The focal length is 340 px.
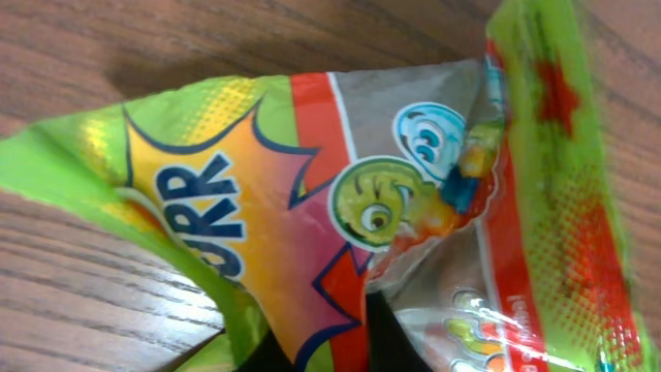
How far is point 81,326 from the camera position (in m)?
0.096

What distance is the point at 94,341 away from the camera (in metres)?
0.097

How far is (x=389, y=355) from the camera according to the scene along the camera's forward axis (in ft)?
0.191

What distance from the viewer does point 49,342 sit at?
0.314 feet

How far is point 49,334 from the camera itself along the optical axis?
3.75 inches

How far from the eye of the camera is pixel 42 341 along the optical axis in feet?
0.314

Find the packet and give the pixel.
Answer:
(309,207)

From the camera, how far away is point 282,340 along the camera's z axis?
0.209ft

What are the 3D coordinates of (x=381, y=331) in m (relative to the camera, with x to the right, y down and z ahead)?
(0.010, 0.029, 0.067)

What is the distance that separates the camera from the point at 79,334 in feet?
0.316
